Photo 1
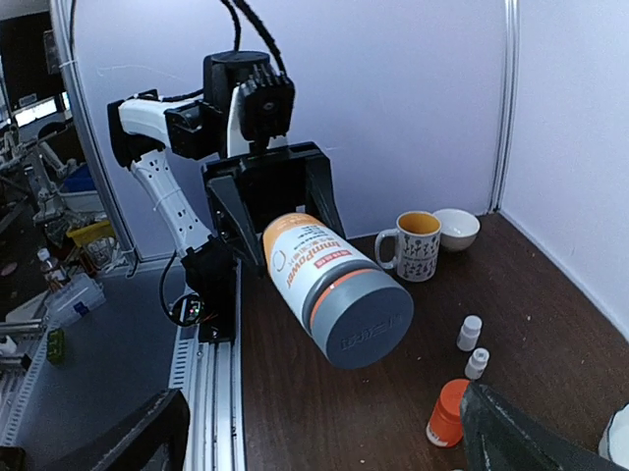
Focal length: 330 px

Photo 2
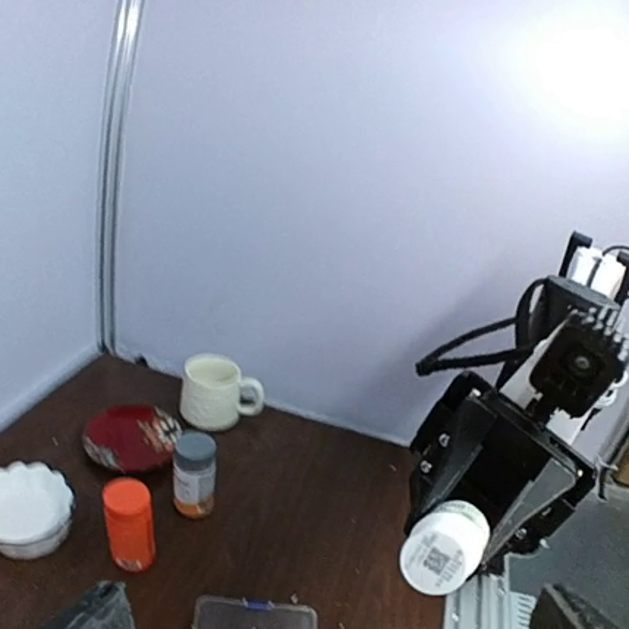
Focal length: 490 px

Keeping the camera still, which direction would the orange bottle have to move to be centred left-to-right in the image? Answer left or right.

Right.

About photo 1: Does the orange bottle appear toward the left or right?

Right.

